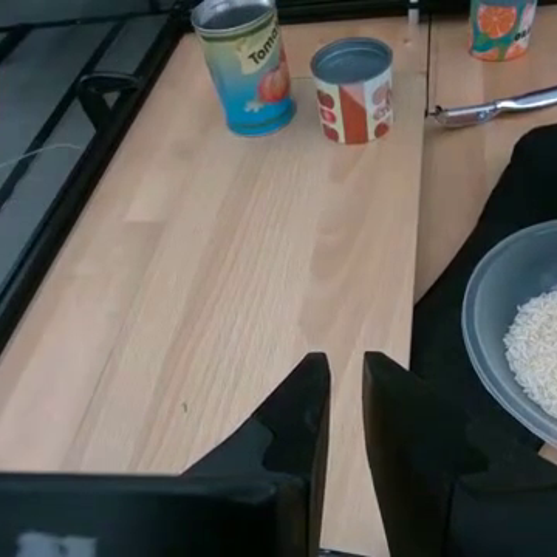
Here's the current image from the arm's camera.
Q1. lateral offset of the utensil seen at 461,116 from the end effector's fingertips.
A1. right: 14.4 cm

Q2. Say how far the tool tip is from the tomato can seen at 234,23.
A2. 37.8 cm

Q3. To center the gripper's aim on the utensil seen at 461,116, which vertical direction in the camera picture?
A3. up

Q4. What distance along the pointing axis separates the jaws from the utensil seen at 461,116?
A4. 39.6 cm

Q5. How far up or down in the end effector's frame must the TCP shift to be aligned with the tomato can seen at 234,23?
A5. up: 11.6 cm

